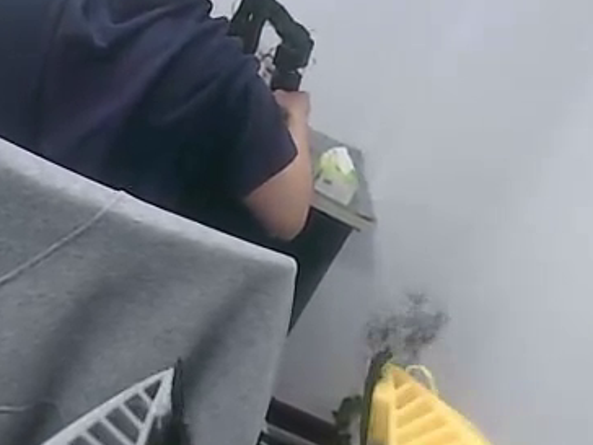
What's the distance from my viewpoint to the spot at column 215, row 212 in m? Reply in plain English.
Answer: The spot at column 215, row 212 sits 1.10 m from the camera.
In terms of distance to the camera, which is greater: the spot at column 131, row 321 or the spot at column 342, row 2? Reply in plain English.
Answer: From the camera's viewpoint, the farther of the spot at column 131, row 321 and the spot at column 342, row 2 is the spot at column 342, row 2.
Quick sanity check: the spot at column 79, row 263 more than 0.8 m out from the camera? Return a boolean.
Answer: False
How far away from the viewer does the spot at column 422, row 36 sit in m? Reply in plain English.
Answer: Seen from the camera, the spot at column 422, row 36 lies at a depth of 2.31 m.
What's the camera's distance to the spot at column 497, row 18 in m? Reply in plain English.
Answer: The camera is separated from the spot at column 497, row 18 by 2.28 m.
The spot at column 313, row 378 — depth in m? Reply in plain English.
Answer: The spot at column 313, row 378 has a depth from the camera of 2.37 m.
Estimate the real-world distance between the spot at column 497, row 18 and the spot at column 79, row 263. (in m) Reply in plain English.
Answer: Going straight from the spot at column 497, row 18 to the spot at column 79, row 263 covers 1.91 m.
